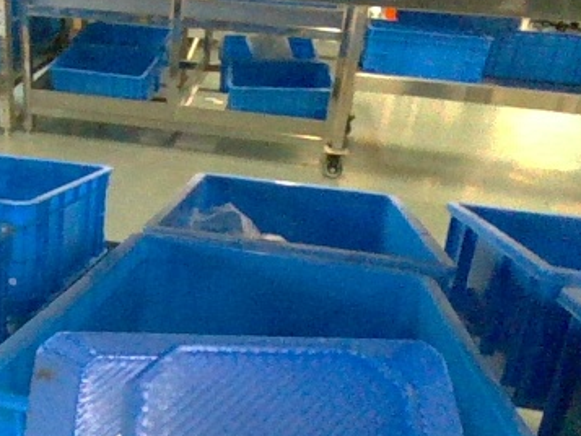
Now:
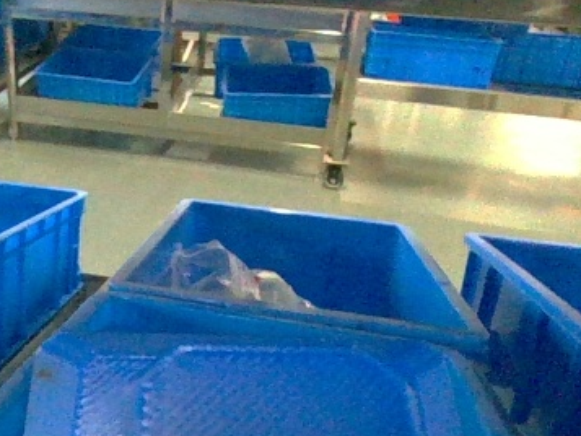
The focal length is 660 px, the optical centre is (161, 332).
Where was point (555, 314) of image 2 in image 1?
[513, 254]
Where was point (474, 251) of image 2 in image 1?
[455, 216]
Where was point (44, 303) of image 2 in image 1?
[77, 261]
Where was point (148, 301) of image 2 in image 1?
[177, 240]
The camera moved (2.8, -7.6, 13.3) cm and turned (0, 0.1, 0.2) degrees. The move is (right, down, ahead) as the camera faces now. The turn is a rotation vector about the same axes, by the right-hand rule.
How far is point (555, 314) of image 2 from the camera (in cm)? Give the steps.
Same point in image 1: (513, 254)
Lens distortion: small
Without the rotation = (513, 254) rotated by (0, -0.1, -0.2) degrees = (511, 253)
Parallax in y = 253 - 314 = -61 px
Pixels from centre = 253 - 332 = -79 px
Depth = (focal length * move down - pixels from centre * move ahead) / parallax = (660 * (-7.6) - (-79) * 13.3) / (-61) = (-5016 - (-1050.7)) / (-61) = -3965.3 / (-61) = 65.0 cm
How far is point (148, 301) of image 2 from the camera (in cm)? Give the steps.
Same point in image 1: (177, 240)
Lens distortion: small
Without the rotation = (177, 240) rotated by (0, -0.1, -0.2) degrees = (176, 240)
Parallax in y = 240 - 301 = -61 px
Pixels from centre = 240 - 332 = -92 px
Depth = (focal length * move down - pixels from centre * move ahead) / parallax = (660 * (-7.6) - (-92) * 13.3) / (-61) = (-5016 - (-1223.6)) / (-61) = -3792.4 / (-61) = 62.2 cm
